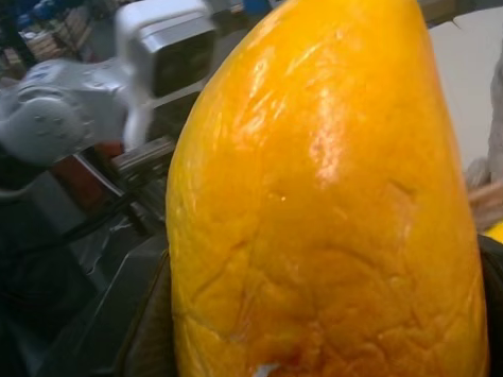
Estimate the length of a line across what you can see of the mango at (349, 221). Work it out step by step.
Physical size ≈ 4.8 cm
Opposite edges: (167, 232), (471, 214)
Apparent size = √((471 − 167)² + (232 − 214)²) = 305 px
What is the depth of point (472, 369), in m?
0.06
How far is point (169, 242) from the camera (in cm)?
6.9
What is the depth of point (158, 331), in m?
0.06
